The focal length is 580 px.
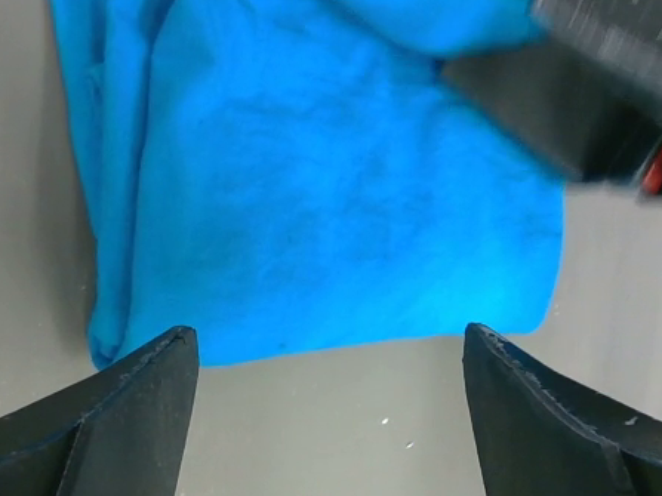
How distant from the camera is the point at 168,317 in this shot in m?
0.173

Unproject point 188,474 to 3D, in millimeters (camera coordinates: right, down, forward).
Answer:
(-55, 88, 220)

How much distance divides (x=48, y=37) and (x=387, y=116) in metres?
0.127

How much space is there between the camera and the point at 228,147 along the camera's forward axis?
194 millimetres

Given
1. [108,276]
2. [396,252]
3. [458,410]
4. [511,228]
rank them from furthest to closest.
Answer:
[458,410]
[511,228]
[396,252]
[108,276]

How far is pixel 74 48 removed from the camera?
0.567 ft

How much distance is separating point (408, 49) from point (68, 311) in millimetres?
167

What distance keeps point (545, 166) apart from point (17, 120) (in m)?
0.213

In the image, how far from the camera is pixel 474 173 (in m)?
0.267

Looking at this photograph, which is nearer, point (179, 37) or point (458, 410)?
point (179, 37)

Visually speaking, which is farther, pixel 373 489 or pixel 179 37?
pixel 373 489

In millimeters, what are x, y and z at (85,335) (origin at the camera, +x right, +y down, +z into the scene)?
(-82, 29, 189)

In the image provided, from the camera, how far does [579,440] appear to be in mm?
78

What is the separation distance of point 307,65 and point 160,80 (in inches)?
2.31

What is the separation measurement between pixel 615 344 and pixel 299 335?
35.6 cm

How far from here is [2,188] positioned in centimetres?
17.0

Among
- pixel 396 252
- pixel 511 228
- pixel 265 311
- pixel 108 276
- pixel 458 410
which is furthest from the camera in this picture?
pixel 458 410

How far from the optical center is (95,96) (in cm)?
17.4

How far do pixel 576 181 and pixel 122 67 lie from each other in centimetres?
19.5

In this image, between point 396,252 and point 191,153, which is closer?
point 191,153

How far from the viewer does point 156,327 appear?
0.171 meters

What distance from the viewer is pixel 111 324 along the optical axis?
171 millimetres

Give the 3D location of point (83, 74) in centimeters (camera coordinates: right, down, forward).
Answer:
(-7.4, -5.2, 17.4)
